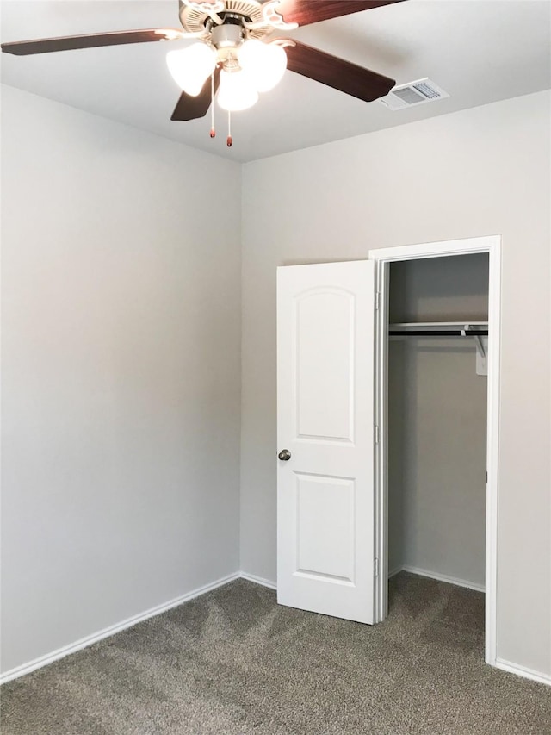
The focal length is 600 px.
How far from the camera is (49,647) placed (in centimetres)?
307

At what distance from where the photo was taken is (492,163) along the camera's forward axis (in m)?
3.03

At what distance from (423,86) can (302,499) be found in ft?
7.67

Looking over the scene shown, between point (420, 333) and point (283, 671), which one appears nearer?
point (283, 671)

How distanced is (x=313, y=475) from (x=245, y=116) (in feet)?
6.74

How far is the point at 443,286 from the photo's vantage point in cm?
420

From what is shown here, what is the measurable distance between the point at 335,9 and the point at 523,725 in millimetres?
2807

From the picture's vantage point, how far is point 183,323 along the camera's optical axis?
3746 mm

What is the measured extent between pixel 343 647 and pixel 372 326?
5.72 feet

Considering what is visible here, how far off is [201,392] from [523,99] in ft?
7.92

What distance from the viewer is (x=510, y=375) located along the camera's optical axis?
9.83 ft

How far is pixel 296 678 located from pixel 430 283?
2.67m

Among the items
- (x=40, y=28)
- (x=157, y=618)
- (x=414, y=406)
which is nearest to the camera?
(x=40, y=28)

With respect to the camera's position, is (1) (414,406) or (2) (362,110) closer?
(2) (362,110)

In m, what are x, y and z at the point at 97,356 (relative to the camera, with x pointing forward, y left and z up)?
(3.27, 0.96, 0.06)

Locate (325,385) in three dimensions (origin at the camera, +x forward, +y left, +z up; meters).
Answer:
(3.56, -0.29, -0.11)

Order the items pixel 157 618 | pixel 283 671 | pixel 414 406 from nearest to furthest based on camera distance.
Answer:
pixel 283 671, pixel 157 618, pixel 414 406

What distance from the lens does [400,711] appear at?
105 inches

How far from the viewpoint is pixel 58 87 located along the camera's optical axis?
2857mm

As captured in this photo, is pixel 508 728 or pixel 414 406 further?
pixel 414 406

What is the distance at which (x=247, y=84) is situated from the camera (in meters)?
1.76

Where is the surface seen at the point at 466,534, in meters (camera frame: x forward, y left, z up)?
(4.11, -1.29, -1.13)

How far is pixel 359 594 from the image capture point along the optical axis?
3.50 meters
